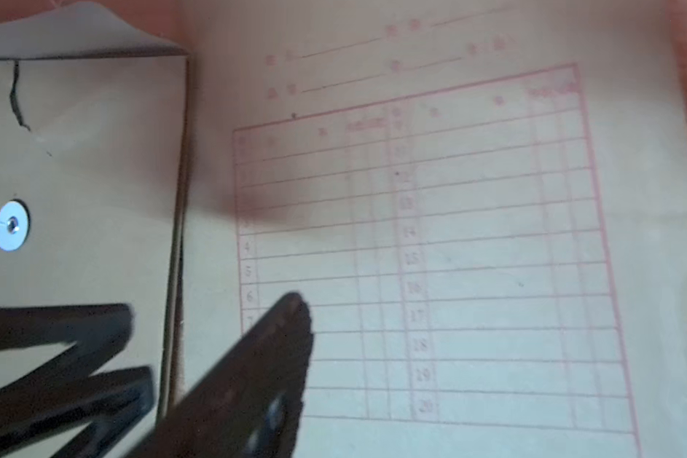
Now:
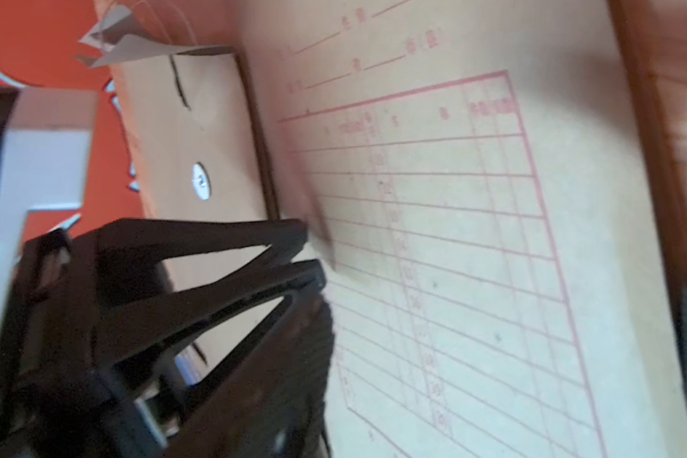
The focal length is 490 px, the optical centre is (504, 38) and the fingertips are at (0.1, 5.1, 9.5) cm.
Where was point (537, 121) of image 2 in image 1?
[600, 97]
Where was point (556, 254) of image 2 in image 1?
[603, 213]
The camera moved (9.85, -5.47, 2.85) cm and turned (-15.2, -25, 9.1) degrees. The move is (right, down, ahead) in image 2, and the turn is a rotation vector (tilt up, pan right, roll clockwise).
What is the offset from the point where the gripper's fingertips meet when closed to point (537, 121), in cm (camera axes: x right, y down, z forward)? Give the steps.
In image 1: (600, 97)
Lens distortion: small
Corrected for the turn = (600, 97) rotated by (15.2, 25, -9.1) degrees = (863, -77)
Disparity in x = 863 - 537 = 326 px
Pixels from centre = 863 - 504 = 359 px
Depth = (focal length * move right - pixels from centre * move ahead) / disparity = (490 * 9.85 - 359 * 2.85) / 326 = (4826.5 - 1023.15) / 326 = 3803.35 / 326 = 11.7 cm
Right of the camera = (x - centre x) * depth / focal length = (537 - 504) * 11.7 / 490 = 0.8 cm
Down from the camera = (y - centre y) * depth / focal length = (121 - 38) * 11.7 / 490 = 2.0 cm
Offset = (right, down, depth) - fingertips = (0.8, 2.0, 11.7) - (0.1, 5.1, 9.5) = (0.7, -3.1, 2.2) cm
If I closed now, would that point be between the fingertips? no
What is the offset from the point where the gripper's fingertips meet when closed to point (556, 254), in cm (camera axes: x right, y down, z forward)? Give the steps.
In image 1: (603, 213)
Lens distortion: small
Corrected for the turn = (603, 213) rotated by (15.2, 25, -9.1) degrees = (873, 58)
Disparity in x = 873 - 556 = 317 px
Pixels from centre = 873 - 504 = 369 px
Depth = (focal length * move right - pixels from centre * move ahead) / disparity = (490 * 9.85 - 369 * 2.85) / 317 = (4826.5 - 1051.65) / 317 = 3774.85 / 317 = 11.9 cm
Right of the camera: about 1.3 cm
Down from the camera: about 4.9 cm
Offset = (right, down, depth) - fingertips = (1.3, 4.9, 11.9) - (0.1, 5.1, 9.5) = (1.2, -0.2, 2.4) cm
If I closed now, would that point be between the fingertips? no
